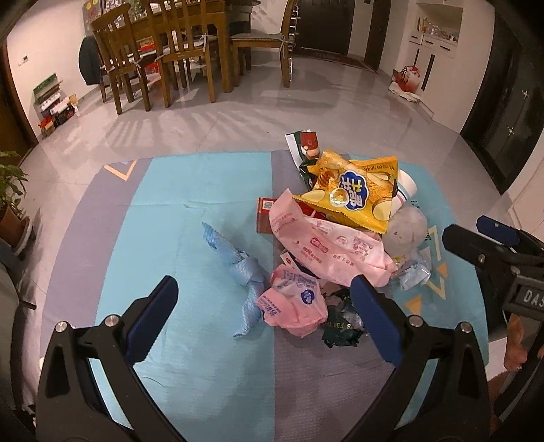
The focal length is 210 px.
When you look at this picture and think about how far things are from the camera, which would you say is nearer, the twisted blue bag at [244, 272] or the yellow chip bag at [354, 190]? Answer: The yellow chip bag, I think.
I'd like the distance from the camera to point [128, 189]. Round it. Answer: 35 cm, roughly.
What distance separates the dining table at [221, 48] from the camera? Round it. Answer: Maybe 107 cm.
how far the dining table at [221, 48] from point [240, 313]
Round it. Answer: About 156 cm apart.
What's the depth to point [365, 79]? Round it. Answer: 191 cm from the camera.
How far apart are the tiled floor at [237, 122] and the twisted blue bag at [244, 272] in real space, point to point? Round it. Answer: Somewhere around 104 cm.
Point [364, 236] is how far from the camera? Round it. Answer: Its depth is about 19 cm.
Is it the case that point [103, 188] is closer to the camera than the tiled floor at [237, 122]? Answer: Yes.
